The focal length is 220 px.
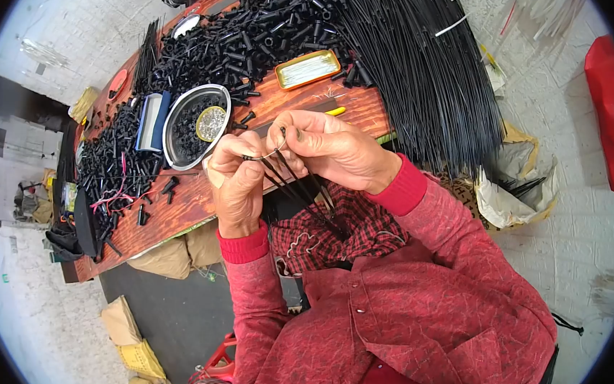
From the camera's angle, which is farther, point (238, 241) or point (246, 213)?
point (238, 241)

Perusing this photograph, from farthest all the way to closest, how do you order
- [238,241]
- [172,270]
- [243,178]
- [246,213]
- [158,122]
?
[172,270] > [158,122] > [238,241] > [246,213] > [243,178]

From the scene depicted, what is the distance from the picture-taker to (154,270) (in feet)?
2.956

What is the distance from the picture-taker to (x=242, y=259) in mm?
289

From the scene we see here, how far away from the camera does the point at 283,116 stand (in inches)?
7.97

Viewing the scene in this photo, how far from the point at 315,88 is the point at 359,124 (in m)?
0.132

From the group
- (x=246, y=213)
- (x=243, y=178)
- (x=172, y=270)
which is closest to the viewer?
(x=243, y=178)

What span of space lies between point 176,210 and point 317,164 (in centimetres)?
44.7

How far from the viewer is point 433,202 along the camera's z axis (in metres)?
0.262

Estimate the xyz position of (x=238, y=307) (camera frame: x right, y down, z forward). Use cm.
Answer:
(-11.4, 19.4, 32.2)

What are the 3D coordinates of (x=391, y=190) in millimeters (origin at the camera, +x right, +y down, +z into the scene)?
(100, -1, 248)

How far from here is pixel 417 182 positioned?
0.252m

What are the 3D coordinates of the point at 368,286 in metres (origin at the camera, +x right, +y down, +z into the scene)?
(0.091, 0.142, 0.300)

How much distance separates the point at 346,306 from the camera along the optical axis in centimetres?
27.2

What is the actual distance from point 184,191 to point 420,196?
0.527 meters

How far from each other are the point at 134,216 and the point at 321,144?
0.694m

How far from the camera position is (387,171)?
0.764ft

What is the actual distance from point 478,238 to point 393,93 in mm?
320

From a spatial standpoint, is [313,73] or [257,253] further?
[313,73]

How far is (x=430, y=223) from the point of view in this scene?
27.6 centimetres

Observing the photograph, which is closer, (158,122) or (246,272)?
(246,272)

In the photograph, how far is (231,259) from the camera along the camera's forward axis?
288 millimetres

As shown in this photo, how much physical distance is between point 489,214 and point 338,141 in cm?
42.0
